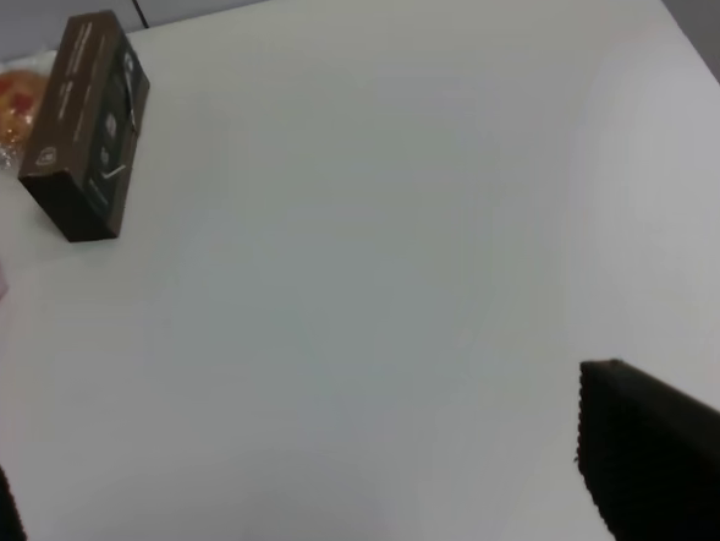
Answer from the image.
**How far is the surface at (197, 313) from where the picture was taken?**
About 36 cm

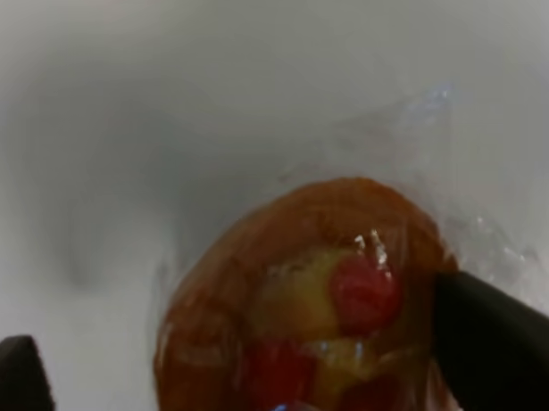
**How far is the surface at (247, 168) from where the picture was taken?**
About 15 cm

